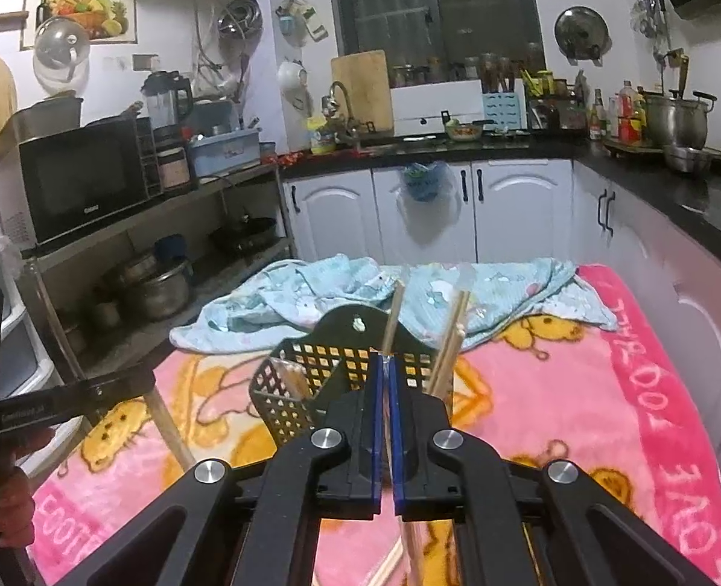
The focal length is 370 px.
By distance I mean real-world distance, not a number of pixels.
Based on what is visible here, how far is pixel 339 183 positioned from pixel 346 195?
0.061 metres

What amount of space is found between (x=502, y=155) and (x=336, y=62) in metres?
1.136

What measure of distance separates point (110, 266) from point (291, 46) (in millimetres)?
1505

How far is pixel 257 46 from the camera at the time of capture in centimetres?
160.3

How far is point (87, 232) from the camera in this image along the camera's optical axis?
0.774 meters

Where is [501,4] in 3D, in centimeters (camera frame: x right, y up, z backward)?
(74.3, 156.1, -144.8)

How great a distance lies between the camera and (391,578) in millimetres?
238

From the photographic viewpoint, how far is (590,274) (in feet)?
2.047

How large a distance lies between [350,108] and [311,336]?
5.627ft

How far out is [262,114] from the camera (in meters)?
1.777

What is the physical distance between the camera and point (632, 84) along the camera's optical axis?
1.281 m

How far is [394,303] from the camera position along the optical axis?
1.004 feet

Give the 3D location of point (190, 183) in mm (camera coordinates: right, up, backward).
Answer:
(-584, 365, -1132)

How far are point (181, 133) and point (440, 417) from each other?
4.313 feet

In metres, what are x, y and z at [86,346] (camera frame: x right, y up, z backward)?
(-0.891, -0.185, -0.952)

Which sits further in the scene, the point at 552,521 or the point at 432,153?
the point at 432,153

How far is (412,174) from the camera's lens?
137.2 centimetres

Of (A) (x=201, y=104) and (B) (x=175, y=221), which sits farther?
(B) (x=175, y=221)

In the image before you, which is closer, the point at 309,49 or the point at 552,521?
the point at 552,521

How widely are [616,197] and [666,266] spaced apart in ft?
1.134

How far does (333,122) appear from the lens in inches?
70.40

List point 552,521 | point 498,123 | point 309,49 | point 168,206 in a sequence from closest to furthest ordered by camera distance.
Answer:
point 552,521, point 168,206, point 498,123, point 309,49

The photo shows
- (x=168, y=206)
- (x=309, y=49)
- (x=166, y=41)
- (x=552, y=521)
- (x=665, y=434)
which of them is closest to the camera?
(x=552, y=521)
